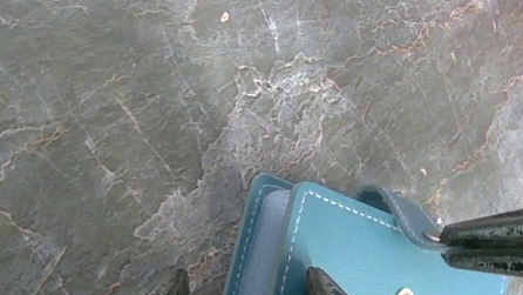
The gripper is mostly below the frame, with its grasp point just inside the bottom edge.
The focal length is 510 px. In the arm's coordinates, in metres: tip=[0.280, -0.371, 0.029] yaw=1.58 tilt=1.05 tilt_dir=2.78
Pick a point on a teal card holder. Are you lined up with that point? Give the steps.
Teal card holder: pixel (362, 236)
Going straight down, the gripper lands at: (215, 278)
Offset right in the picture: about 0.036 m
Offset up in the picture: about 0.013 m
Picture right, in the arm's axes = (cos(yaw), sin(yaw)) = (cos(1.58), sin(1.58)) = (-0.009, 1.000)
Picture up, in the arm's axes = (-sin(yaw), cos(yaw)) = (-1.000, -0.009)
Move = offset right * picture right + offset up * picture up = 0.036 * (-0.009, 1.000) + 0.013 * (-1.000, -0.009) = (-0.013, 0.036) m
New position = tip + move = (0.280, -0.371) + (-0.013, 0.036) = (0.267, -0.335) m
Distance to move = sqrt((-0.013)^2 + 0.036^2) = 0.038 m
Lined up (within 0.02 m)? 0.038 >= 0.02, so no
